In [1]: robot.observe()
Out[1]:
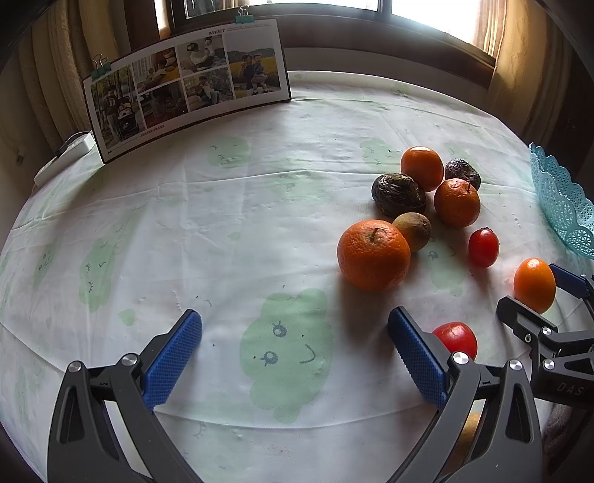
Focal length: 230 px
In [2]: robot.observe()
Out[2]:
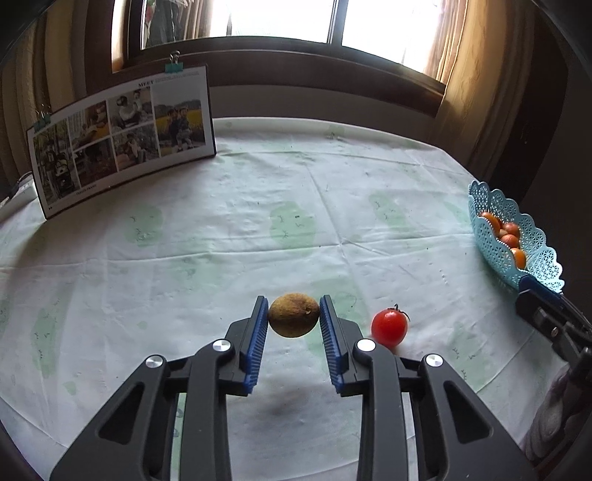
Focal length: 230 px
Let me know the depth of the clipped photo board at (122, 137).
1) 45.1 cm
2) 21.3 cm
2) 21.3 cm
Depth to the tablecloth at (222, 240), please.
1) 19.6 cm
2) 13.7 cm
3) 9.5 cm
1) 19.6 cm
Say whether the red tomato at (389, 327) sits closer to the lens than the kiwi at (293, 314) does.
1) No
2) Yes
1) No
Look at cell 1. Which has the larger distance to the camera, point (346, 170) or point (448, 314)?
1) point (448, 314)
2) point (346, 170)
2) point (346, 170)
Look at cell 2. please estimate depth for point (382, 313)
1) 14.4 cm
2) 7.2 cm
1) 14.4 cm
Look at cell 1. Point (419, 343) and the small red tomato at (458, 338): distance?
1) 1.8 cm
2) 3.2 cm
2) 3.2 cm
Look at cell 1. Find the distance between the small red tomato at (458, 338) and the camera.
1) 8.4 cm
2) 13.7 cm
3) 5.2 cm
1) 8.4 cm
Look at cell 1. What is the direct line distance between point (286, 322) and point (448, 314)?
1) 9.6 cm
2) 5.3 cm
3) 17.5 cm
1) 9.6 cm
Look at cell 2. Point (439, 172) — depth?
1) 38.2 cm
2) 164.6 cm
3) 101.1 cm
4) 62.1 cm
1) 38.2 cm
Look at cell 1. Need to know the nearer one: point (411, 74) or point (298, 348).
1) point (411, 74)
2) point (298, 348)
2) point (298, 348)
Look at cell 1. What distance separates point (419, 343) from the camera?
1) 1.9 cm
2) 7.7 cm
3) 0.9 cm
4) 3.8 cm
2) 7.7 cm
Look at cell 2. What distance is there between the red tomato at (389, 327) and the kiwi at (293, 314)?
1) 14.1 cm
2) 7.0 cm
2) 7.0 cm
